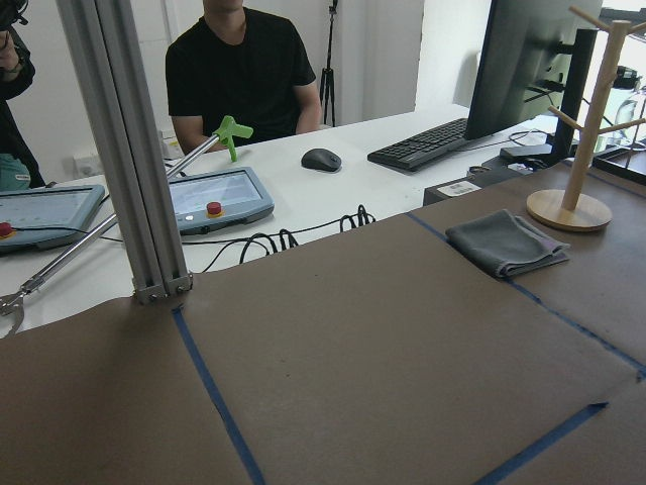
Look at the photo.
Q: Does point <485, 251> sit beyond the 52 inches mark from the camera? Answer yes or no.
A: No.
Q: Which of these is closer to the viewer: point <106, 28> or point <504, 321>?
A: point <106, 28>
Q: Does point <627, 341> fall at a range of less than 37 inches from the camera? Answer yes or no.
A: Yes.
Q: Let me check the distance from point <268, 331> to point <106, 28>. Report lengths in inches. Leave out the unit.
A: 13.6
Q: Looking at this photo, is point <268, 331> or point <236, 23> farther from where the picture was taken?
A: point <236, 23>
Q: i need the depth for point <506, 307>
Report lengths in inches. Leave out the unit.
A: 22.6
